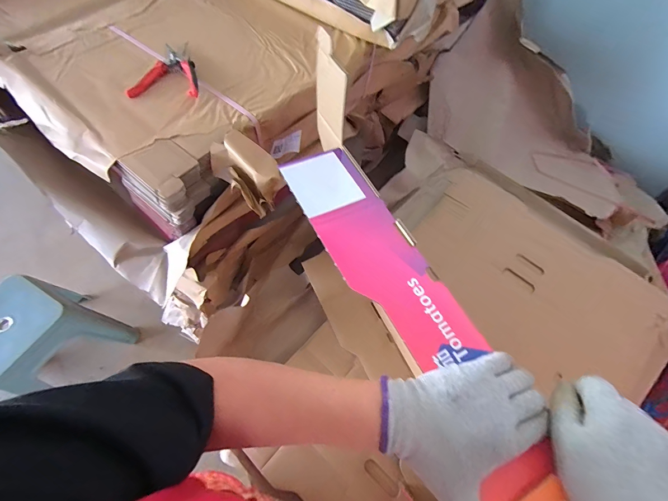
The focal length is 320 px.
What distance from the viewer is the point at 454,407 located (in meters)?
0.262

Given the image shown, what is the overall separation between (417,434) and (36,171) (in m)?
0.974

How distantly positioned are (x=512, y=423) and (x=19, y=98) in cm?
86.6

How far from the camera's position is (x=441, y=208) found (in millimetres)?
773

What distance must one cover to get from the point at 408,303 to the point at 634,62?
1.689 m

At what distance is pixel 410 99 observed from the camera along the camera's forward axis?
1038 millimetres

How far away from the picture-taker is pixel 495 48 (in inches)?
44.08

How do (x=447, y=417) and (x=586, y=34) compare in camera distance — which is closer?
(x=447, y=417)

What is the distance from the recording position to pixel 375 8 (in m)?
0.614

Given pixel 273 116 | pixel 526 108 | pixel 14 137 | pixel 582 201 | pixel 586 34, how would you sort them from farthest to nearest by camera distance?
pixel 586 34
pixel 526 108
pixel 582 201
pixel 14 137
pixel 273 116

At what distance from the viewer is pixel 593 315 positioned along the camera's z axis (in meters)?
0.638

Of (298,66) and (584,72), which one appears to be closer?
(298,66)

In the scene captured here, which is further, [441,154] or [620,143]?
[620,143]

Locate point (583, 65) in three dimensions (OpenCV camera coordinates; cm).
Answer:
(109.3, -81.2, 141.9)

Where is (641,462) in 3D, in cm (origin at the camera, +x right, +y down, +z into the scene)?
(21.5, 14.8, 22.6)

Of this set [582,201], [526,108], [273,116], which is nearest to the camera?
[273,116]

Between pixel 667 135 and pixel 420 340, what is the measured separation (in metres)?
1.706

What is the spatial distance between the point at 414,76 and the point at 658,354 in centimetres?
82.0

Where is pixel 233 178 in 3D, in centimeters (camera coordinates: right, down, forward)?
(-17.1, -12.3, 55.1)

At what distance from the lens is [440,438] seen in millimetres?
252

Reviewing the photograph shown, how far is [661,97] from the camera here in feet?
4.233

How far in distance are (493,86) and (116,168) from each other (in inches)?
40.35

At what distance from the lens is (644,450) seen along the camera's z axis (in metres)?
0.230
